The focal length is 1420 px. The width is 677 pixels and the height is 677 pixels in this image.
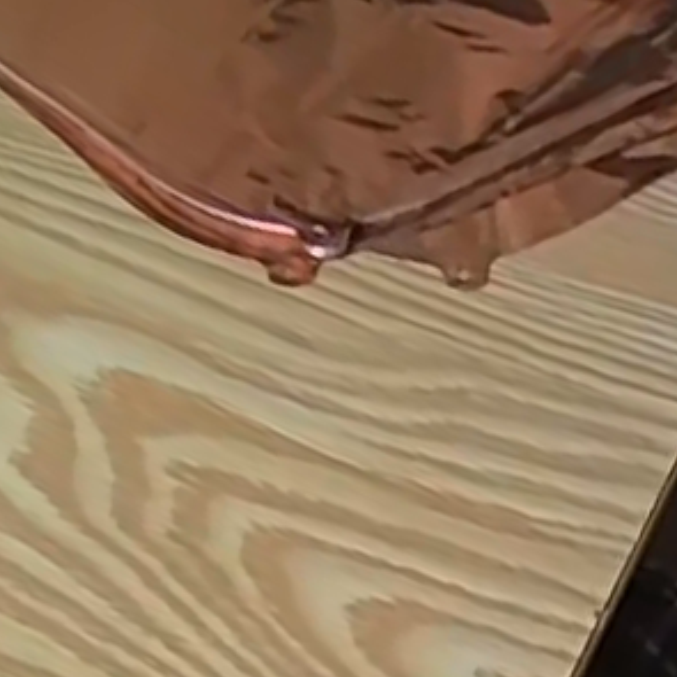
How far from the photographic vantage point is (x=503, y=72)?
44.3cm

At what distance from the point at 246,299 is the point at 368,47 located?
0.108 m

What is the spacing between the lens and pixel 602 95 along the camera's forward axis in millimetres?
434

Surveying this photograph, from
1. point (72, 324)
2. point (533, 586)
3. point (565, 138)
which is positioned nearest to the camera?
point (533, 586)

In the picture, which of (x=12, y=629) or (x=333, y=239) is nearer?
(x=12, y=629)

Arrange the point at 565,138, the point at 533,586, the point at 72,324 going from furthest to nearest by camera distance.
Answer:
the point at 565,138, the point at 72,324, the point at 533,586

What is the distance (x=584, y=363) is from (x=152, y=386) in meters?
0.113

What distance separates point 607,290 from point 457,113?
83 millimetres

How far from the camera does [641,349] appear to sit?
371 mm

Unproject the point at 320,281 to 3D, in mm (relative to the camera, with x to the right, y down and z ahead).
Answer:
(-5, -16, 393)

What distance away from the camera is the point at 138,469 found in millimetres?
355

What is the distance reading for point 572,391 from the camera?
36.3cm

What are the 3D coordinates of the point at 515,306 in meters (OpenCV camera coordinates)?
(0.048, -0.009, 0.384)

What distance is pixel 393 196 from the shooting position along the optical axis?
0.411 m

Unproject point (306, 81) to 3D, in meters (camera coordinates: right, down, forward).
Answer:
(-0.010, -0.080, 0.443)

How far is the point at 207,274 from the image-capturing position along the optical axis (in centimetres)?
39.7

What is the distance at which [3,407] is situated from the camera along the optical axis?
0.369 m

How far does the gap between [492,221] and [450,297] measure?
1.28 inches

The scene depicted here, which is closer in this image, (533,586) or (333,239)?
(533,586)

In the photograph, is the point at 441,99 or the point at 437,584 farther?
the point at 441,99

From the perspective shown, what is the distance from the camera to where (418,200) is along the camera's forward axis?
41.0 cm

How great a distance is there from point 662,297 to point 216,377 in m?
0.122

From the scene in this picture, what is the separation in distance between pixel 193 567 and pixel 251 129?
5.89 inches
